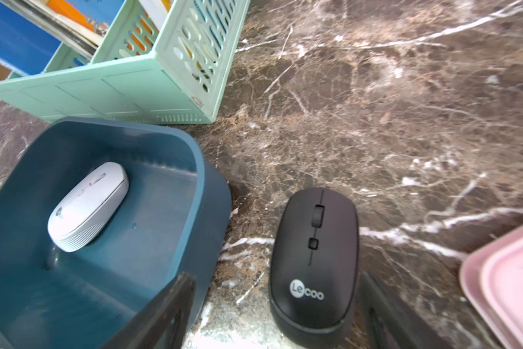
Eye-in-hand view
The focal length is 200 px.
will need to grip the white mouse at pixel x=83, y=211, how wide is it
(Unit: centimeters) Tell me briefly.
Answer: roughly 5 centimetres
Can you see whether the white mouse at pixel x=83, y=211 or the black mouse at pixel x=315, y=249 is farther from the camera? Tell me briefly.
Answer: The white mouse, by depth.
